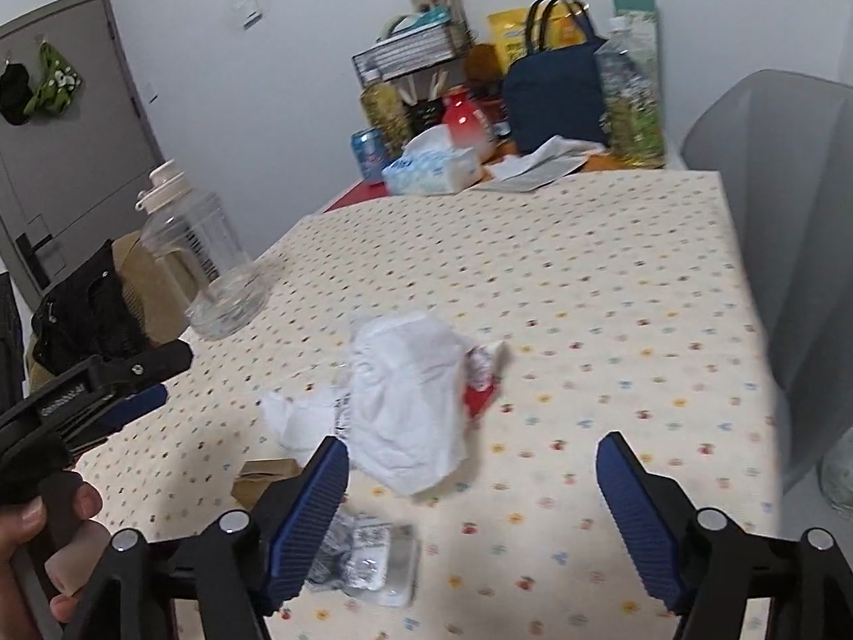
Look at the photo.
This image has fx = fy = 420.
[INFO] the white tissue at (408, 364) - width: 6.9 centimeters
